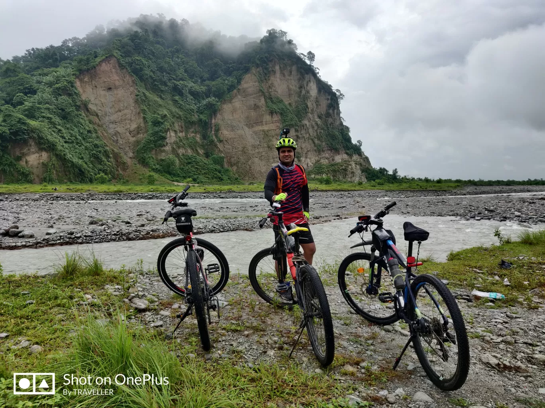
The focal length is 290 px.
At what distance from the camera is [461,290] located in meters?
5.42

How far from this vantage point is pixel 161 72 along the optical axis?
77.9 m

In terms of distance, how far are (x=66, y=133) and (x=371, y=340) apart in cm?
6756

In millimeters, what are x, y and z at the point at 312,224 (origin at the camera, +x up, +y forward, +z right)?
(-1049, 14602, 2067)

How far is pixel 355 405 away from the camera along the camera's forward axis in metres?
2.60

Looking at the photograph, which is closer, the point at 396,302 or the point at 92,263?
the point at 396,302

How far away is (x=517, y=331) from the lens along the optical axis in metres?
3.91

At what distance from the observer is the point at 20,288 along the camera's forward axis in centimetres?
490

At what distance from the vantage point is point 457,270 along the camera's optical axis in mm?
6383

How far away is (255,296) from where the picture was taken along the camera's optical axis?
5316 millimetres

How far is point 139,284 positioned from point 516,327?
6269 millimetres

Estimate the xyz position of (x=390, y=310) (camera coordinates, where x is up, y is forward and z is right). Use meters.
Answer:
(-1.73, 4.63, 1.91)

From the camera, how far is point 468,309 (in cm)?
464

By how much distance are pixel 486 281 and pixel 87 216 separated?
1774 centimetres

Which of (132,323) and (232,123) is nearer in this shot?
(132,323)

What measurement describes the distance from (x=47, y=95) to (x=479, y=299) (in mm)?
75033

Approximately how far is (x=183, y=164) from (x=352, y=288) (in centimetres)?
6773

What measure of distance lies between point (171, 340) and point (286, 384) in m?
1.72

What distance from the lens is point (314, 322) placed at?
136 inches

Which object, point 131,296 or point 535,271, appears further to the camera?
point 535,271

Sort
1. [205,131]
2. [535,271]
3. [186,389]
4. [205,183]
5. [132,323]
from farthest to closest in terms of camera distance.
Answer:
[205,131] → [205,183] → [535,271] → [132,323] → [186,389]

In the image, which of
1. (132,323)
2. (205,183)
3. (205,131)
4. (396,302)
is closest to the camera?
(396,302)

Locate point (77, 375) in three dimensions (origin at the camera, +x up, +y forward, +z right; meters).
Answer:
(-1.52, 2.52, -1.72)
